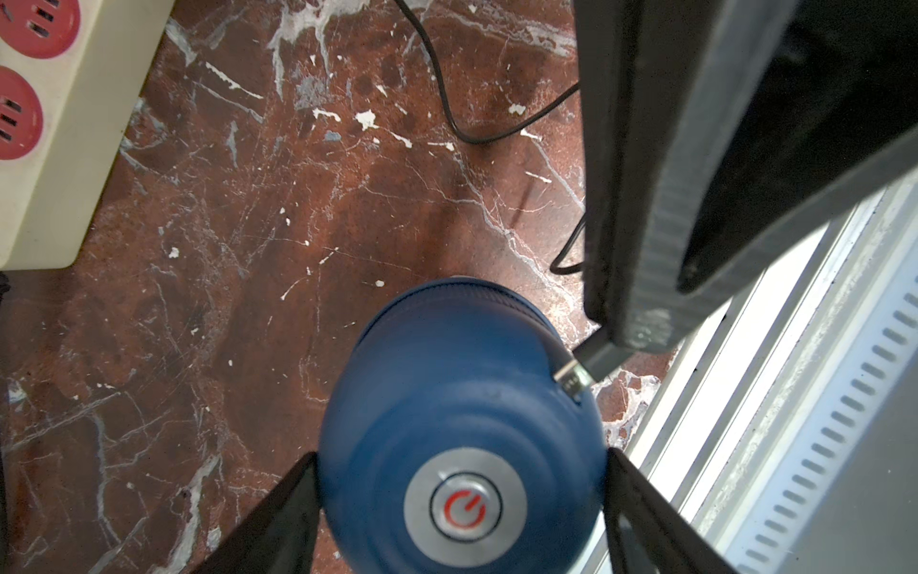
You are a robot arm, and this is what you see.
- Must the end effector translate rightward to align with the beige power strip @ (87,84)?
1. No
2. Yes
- 1.
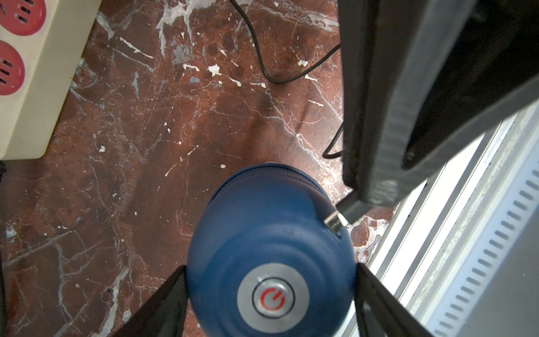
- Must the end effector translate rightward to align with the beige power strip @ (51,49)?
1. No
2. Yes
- 1.
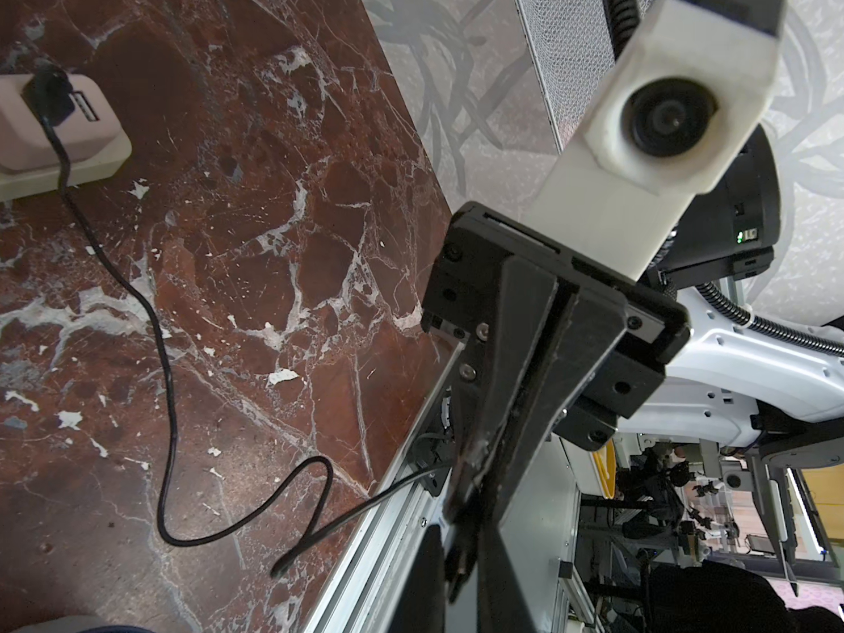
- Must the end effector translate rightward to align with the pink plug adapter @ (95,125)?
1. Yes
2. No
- 2.
